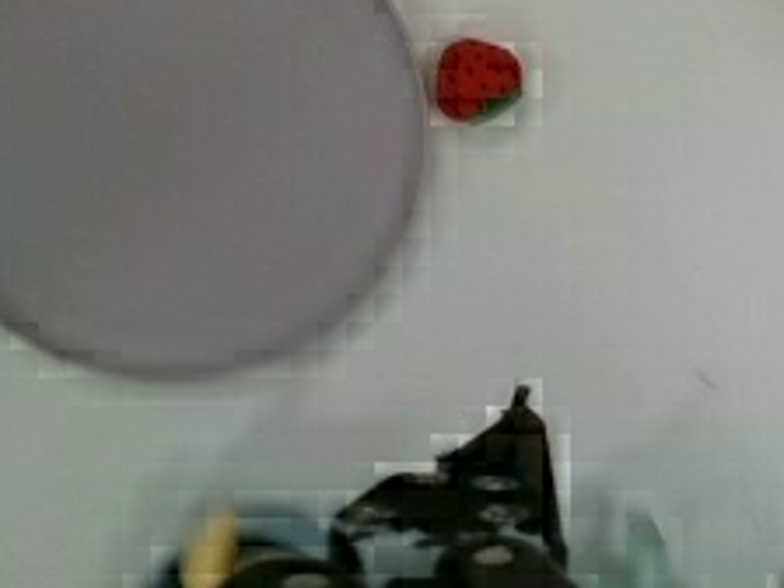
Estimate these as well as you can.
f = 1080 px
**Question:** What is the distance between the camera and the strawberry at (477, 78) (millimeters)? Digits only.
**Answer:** 536

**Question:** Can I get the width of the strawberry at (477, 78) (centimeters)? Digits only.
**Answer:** 4.3

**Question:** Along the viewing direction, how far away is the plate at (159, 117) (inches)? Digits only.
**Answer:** 20.5

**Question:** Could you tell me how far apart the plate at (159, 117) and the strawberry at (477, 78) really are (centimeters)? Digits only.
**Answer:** 15.5

